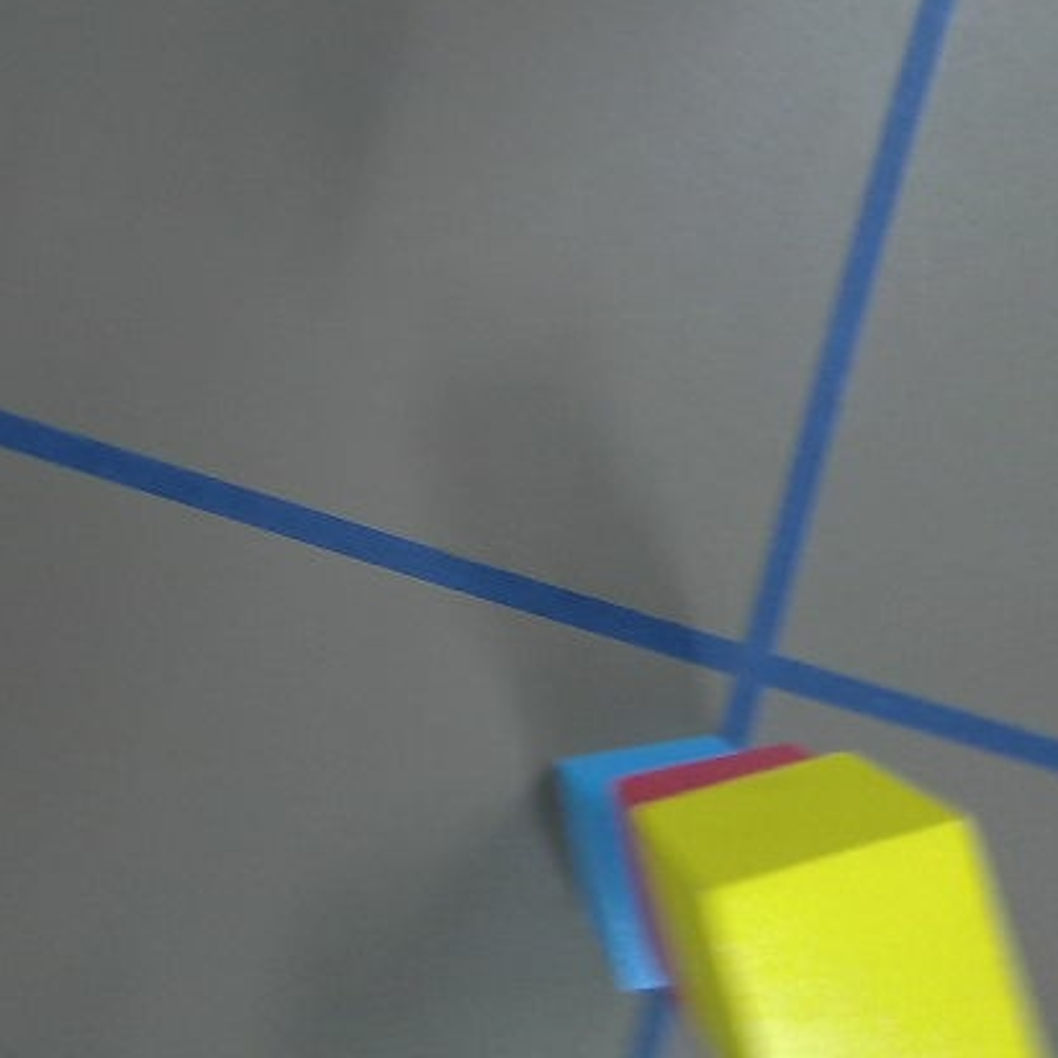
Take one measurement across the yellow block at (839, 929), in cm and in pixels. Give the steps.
Actual size ≈ 6.1 cm
Edge pixels: (690, 970), (993, 889)
Size in the image = √((993 − 690)² + (970 − 889)²) = 314 px
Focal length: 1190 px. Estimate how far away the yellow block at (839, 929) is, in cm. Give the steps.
Depth = focal length × actual size ÷ size in the image = 1190 × 6.1 ÷ 314 = 23.1 cm
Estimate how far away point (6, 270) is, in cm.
34.4
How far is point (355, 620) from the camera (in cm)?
35.2
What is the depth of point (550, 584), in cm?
35.5
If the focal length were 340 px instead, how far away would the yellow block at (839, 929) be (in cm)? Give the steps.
Depth = focal length × actual size ÷ size in the image = 340 × 6.1 ÷ 314 = 6.6 cm
